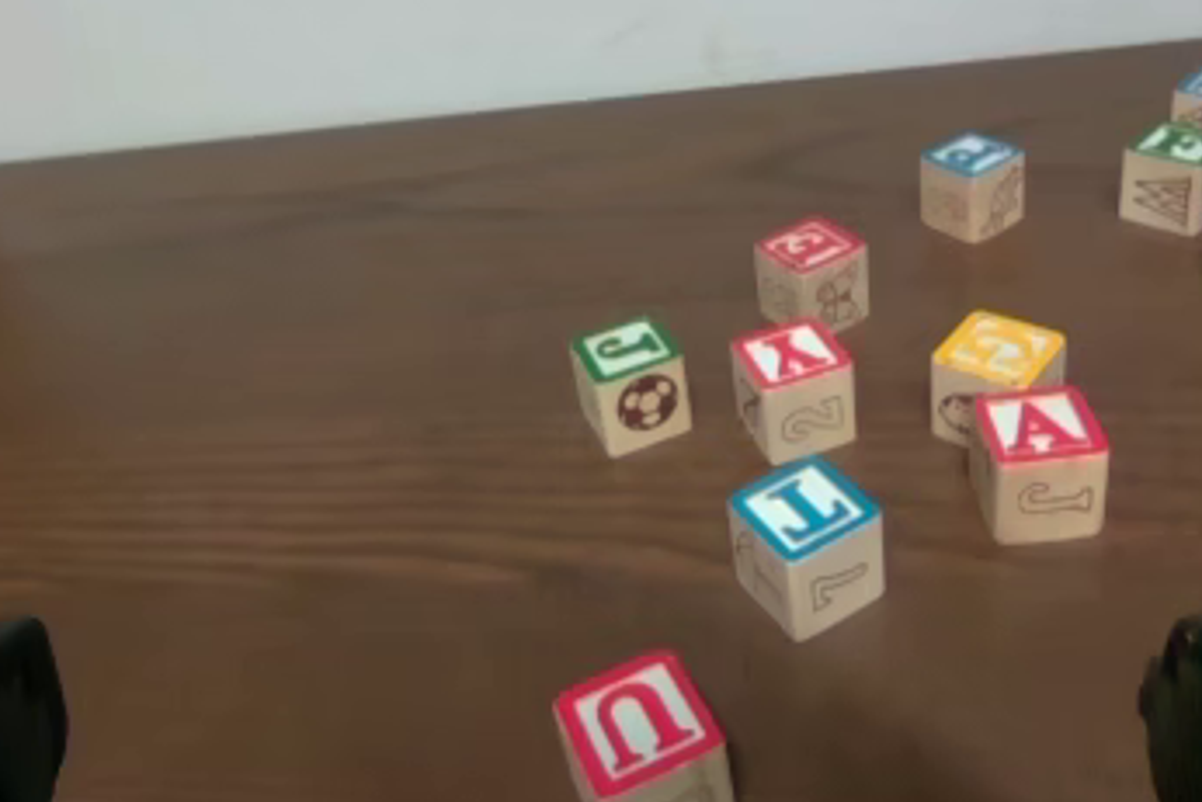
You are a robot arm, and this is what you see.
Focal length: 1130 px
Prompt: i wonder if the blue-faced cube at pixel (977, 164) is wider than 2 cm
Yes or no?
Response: yes

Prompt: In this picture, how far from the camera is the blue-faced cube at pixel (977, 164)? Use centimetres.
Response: 43.4 cm

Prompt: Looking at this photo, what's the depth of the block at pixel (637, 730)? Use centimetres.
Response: 24.8 cm

